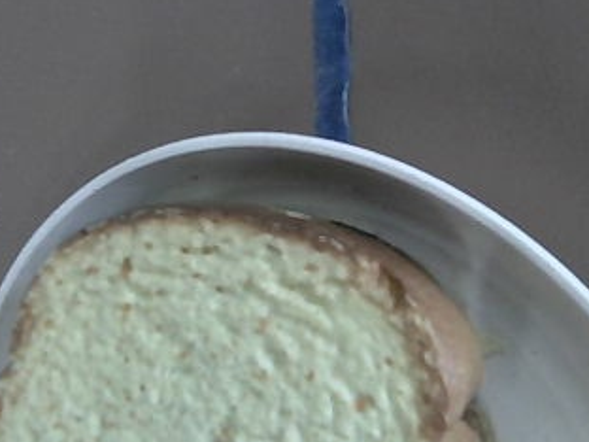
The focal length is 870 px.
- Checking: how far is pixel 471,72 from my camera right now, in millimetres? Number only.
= 197
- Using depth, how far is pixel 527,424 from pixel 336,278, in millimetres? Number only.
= 64
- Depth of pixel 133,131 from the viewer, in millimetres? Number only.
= 246
